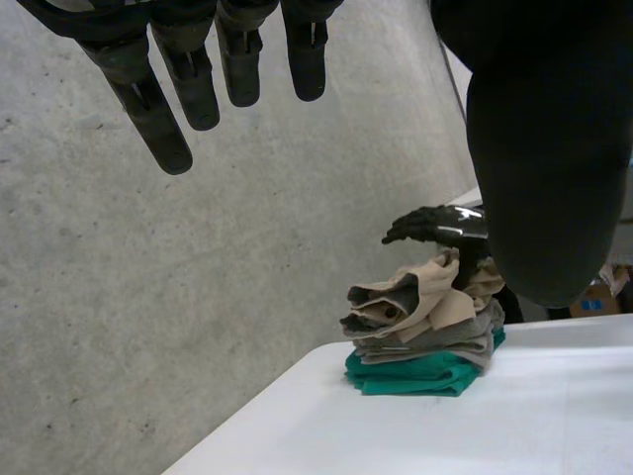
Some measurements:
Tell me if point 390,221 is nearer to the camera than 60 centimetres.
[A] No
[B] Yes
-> [A] No
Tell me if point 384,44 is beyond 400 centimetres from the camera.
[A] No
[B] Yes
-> [A] No
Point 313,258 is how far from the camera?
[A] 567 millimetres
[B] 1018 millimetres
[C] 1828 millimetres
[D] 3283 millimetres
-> [B] 1018 millimetres
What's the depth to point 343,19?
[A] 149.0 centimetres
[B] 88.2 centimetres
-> [A] 149.0 centimetres
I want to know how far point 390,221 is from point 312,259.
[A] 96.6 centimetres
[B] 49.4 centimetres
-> [B] 49.4 centimetres
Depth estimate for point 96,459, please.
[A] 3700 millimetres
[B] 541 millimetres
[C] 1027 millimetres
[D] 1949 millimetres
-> [B] 541 millimetres
